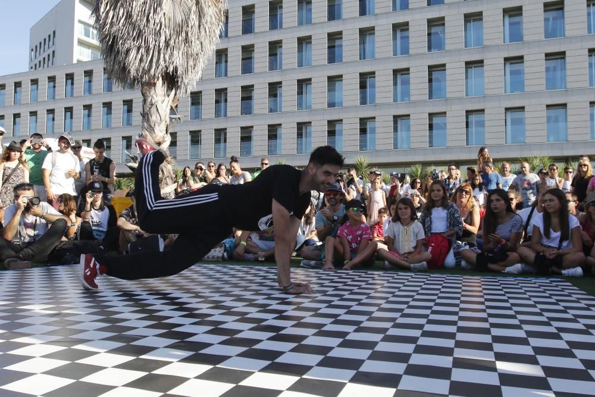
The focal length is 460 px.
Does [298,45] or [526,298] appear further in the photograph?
[298,45]

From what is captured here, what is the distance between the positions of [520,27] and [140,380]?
25.1 m

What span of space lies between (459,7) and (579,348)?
23762 mm

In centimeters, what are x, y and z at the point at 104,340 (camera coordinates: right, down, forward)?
(-115, 84, 272)

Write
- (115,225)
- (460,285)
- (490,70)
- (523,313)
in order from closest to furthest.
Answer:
(523,313)
(460,285)
(115,225)
(490,70)

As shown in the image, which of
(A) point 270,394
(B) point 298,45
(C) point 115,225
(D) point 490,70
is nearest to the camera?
(A) point 270,394

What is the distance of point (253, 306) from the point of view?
384cm

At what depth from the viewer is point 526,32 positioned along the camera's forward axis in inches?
864

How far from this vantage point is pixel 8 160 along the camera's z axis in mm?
7977

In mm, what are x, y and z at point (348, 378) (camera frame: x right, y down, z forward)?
(239, 835, 2119)

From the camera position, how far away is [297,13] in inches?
1049

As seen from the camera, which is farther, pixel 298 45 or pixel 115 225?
pixel 298 45

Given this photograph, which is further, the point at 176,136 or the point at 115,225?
the point at 176,136

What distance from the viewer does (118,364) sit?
7.47 ft

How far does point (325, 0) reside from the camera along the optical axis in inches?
1022

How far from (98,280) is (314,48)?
23067 mm

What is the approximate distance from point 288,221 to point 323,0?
25.0 meters

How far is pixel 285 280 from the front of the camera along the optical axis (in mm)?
4105

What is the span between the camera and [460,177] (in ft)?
34.2

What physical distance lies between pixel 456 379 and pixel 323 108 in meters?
24.2

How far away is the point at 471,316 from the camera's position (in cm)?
347

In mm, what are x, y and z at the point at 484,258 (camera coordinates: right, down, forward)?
(2624, 845, 6414)

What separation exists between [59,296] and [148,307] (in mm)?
1049
